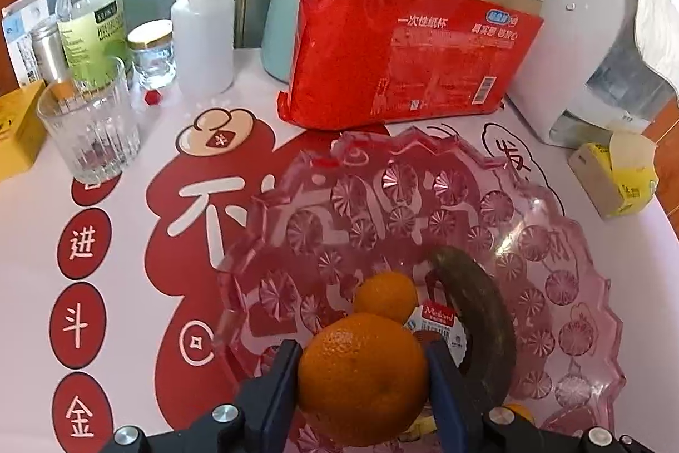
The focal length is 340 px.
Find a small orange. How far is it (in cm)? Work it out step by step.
Location: (387, 295)
Endpoints: (358, 286), (418, 303)
Size in the image = √((418 − 358)² + (303 − 286)²) = 62 px
True size ≈ 4.0 cm
Distance from the camera = focal length × true size / size in the image = 340 × 4.0 / 62 = 21.9 cm
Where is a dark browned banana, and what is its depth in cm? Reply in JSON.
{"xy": [476, 316], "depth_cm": 22.9}
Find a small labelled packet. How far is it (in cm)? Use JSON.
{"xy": [438, 325], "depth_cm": 24.4}
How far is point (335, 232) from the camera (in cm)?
22.6
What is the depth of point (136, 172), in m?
0.245
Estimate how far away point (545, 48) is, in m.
0.321
